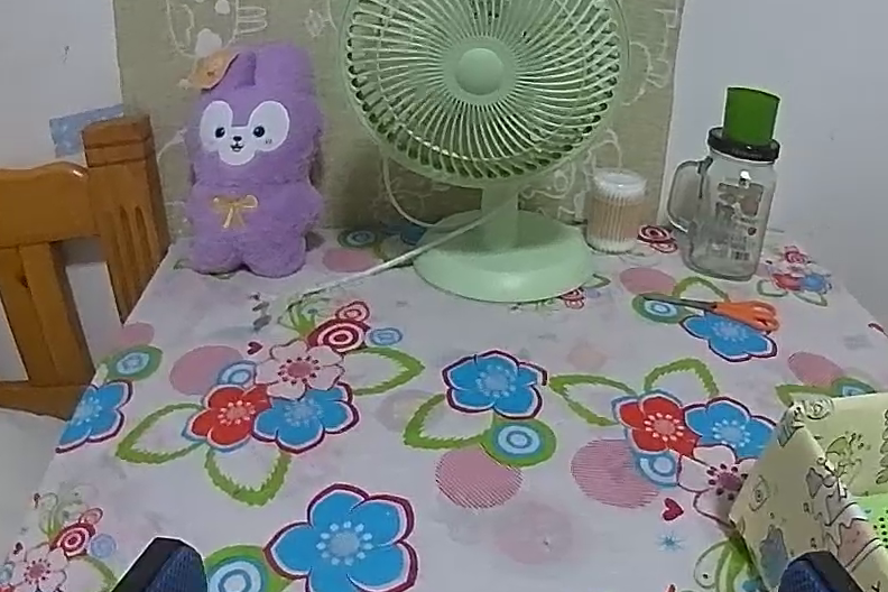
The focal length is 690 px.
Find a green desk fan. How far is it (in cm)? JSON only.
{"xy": [482, 38], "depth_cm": 44.7}
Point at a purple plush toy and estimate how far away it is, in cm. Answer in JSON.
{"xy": [252, 129], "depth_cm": 58.8}
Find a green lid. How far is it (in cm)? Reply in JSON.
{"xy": [750, 113], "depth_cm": 58.5}
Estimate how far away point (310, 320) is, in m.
0.57
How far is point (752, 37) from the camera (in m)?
0.68
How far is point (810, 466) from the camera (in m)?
0.30
